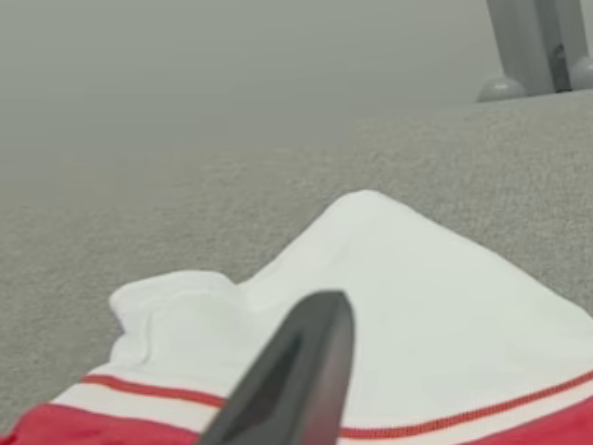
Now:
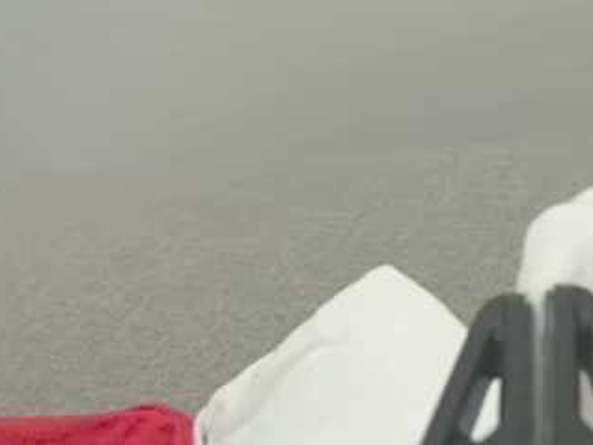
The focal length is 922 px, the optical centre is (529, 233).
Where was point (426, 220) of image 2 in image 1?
[142, 194]
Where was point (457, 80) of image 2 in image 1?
[156, 115]
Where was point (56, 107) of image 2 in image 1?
out of view
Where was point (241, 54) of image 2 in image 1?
out of view
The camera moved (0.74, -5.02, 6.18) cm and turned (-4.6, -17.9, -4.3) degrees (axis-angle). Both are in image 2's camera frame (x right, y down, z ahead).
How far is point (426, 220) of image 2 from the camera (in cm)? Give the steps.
In image 1: (142, 194)
Lens distortion: small
With the camera's turn undone = (142, 194) rotated by (4.6, 17.9, 4.3) degrees = (455, 108)
Disparity in y = 108 - 220 = -112 px
Pixels from centre = 108 - 233 = -125 px
Depth = (focal length × move down - pixels from centre × move ahead) / disparity = (922 × (-5.02) - (-125) × 6.18) / (-112) = (-4628.44 - (-772.5)) / (-112) = -3855.94 / (-112) = 34.4 cm
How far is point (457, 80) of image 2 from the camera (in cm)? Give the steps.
In image 1: (156, 115)
Lens distortion: small
With the camera's turn undone = (156, 115) rotated by (4.6, 17.9, 4.3) degrees = (471, 34)
Disparity in y = 34 - 80 = -46 px
Pixels from centre = 34 - 233 = -199 px
Depth = (focal length × move down - pixels from centre × move ahead) / disparity = (922 × (-5.02) - (-199) × 6.18) / (-46) = (-4628.44 - (-1229.82)) / (-46) = -3398.62 / (-46) = 73.9 cm
